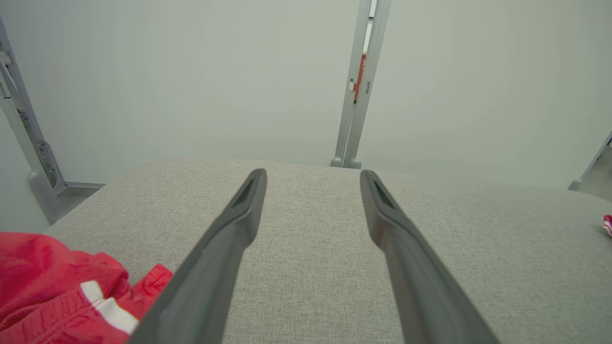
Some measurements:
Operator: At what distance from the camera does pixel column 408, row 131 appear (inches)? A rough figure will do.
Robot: 31
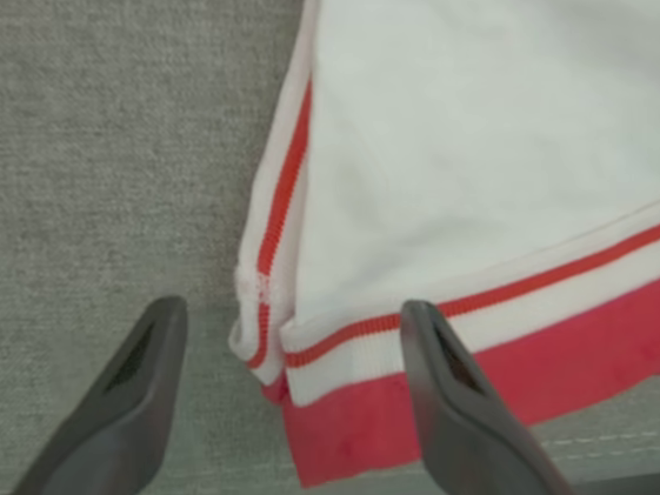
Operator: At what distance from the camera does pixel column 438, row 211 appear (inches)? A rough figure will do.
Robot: 5
